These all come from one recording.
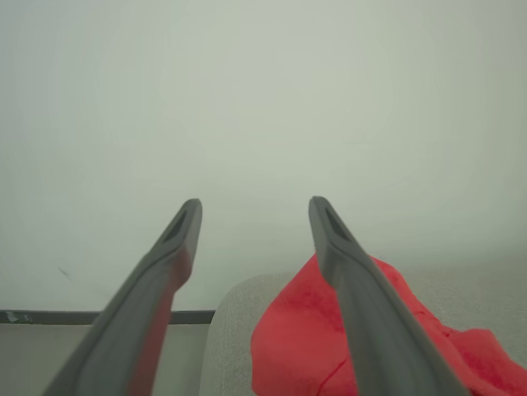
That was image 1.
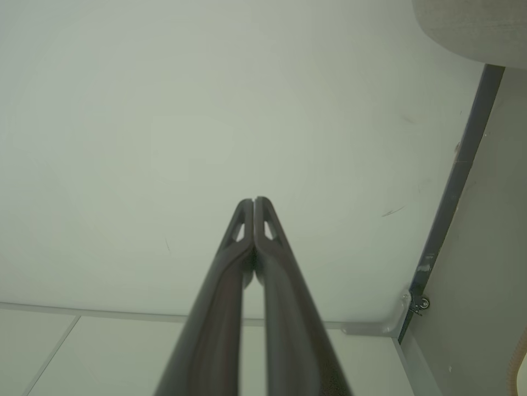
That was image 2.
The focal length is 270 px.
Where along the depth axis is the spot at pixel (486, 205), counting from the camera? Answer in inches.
26.6
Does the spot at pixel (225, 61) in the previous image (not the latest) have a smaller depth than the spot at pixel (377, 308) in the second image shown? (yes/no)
Yes.
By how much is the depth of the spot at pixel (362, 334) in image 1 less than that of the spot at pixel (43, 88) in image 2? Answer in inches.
21.2
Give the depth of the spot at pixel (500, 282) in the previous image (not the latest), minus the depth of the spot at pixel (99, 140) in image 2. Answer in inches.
-8.2
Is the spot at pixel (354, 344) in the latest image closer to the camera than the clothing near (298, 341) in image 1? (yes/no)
No.
